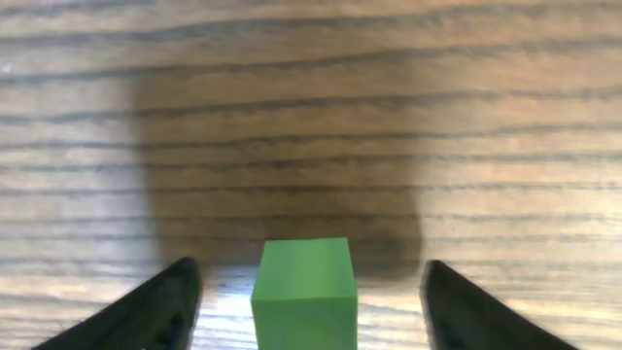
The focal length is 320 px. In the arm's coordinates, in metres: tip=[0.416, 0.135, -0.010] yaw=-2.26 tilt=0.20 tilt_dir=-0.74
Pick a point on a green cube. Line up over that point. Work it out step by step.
Green cube: pixel (305, 299)
Where the gripper would land: (310, 276)
Error right in the picture ≈ -0.002 m
Error up in the picture ≈ 0.010 m, ignoring height (the point only appears below the landing spot because of the viewpoint)
Picture right, in the arm's axes = (cos(yaw), sin(yaw)) = (cos(-2.26), sin(-2.26)) = (-0.636, -0.772)
Picture up, in the arm's axes = (-sin(yaw), cos(yaw)) = (0.772, -0.636)
Move = error right * picture right + error up * picture up = -0.002 * (-0.636, -0.772) + 0.010 * (0.772, -0.636) = (0.009, -0.005) m
New position = tip + move = (0.416, 0.135) + (0.009, -0.005) = (0.425, 0.130) m
Length of the move = sqrt(0.009^2 + (-0.005)^2) = 0.010 m
Lined up already (within 0.02 m)? 0.010 < 0.02, so yes
